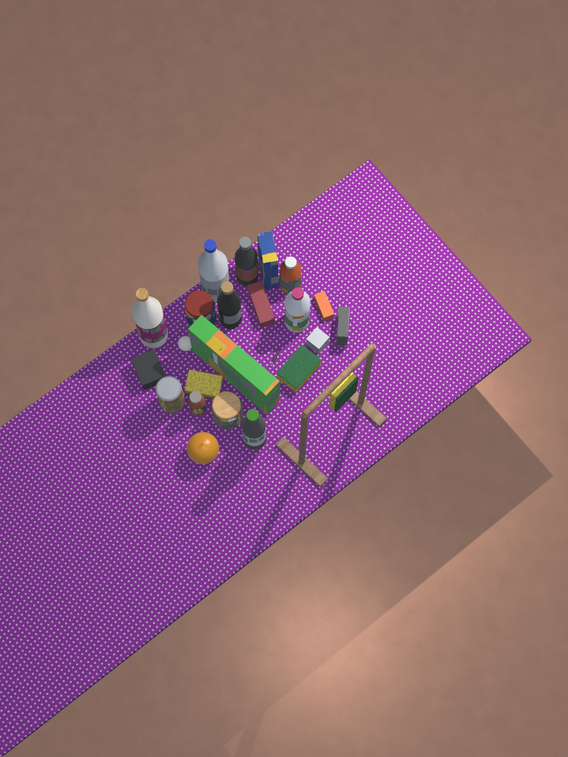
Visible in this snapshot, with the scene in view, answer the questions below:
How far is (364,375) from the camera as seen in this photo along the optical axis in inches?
120.31

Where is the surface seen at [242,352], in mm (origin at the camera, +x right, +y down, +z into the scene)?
(-103, -66, 3159)

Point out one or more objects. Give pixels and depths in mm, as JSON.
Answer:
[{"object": "jar", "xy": [200, 307], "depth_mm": 3223}]

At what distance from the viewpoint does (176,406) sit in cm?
324.4

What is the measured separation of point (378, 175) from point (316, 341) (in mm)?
534

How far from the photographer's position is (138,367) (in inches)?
129.31

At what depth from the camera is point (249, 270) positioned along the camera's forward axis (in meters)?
3.290

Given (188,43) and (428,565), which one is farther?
(188,43)

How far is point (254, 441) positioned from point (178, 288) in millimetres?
1056

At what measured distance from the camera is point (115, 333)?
405.1 cm

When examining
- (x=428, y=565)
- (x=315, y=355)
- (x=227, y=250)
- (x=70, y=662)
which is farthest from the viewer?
(x=227, y=250)

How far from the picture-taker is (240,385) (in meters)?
3.244

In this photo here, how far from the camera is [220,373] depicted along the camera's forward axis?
10.874 feet

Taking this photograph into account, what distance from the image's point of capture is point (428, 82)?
4.327 m

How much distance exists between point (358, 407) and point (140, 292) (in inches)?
25.70

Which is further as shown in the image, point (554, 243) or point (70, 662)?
point (554, 243)

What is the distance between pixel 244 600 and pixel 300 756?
481mm

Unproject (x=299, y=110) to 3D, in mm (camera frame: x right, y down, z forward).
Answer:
(52, -914, 4293)
